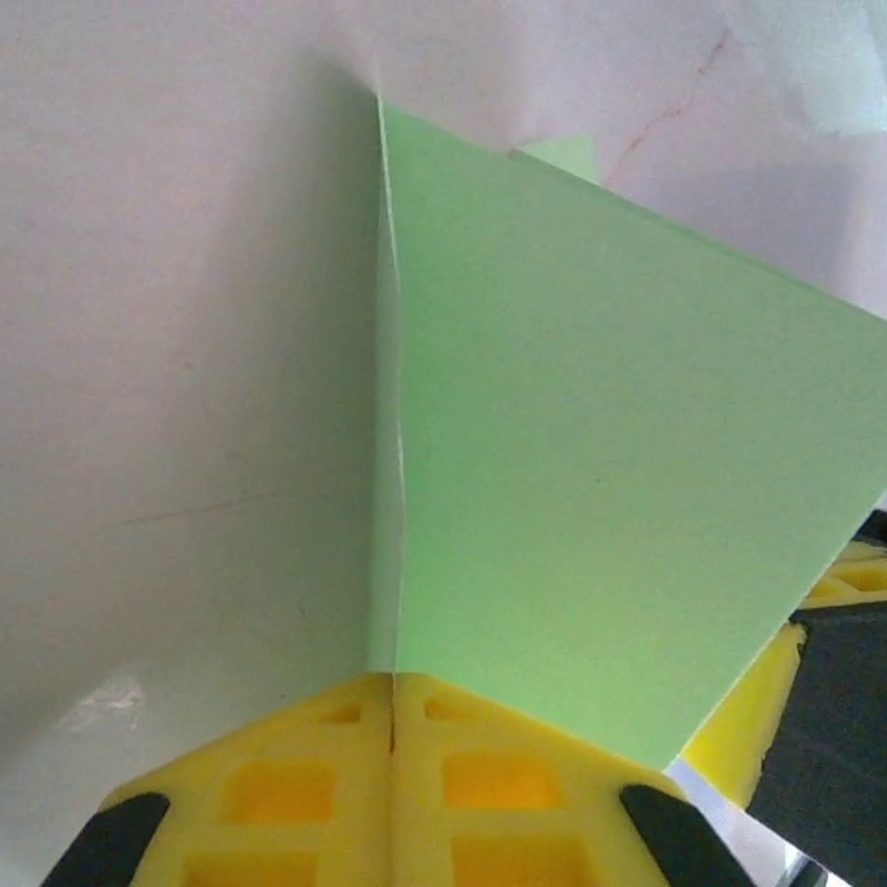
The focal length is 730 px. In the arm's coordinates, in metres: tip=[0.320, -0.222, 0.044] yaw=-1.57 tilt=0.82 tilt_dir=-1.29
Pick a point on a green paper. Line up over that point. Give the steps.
Green paper: at (642, 429)
Spot straight below the gripper: (268, 640)
Offset right in the image ~ 0.041 m
Offset up in the image ~ 0.032 m
Image right, in the arm's axes = (cos(yaw), sin(yaw)) = (cos(-1.57), sin(-1.57)) = (0.001, -1.000)
Image up, in the arm's axes = (-sin(yaw), cos(yaw)) = (1.000, 0.001)
Move = offset right * image right + offset up * image up = 0.041 * (0.001, -1.000) + 0.032 * (1.000, 0.001) = (0.032, -0.041) m
Target = tip + move = (0.320, -0.222) + (0.032, -0.041) = (0.352, -0.263) m
Length of the move = sqrt(0.032**2 + (-0.041)**2) = 0.052 m
Already lined up (within 0.02 m)? 0.052 >= 0.02, so no
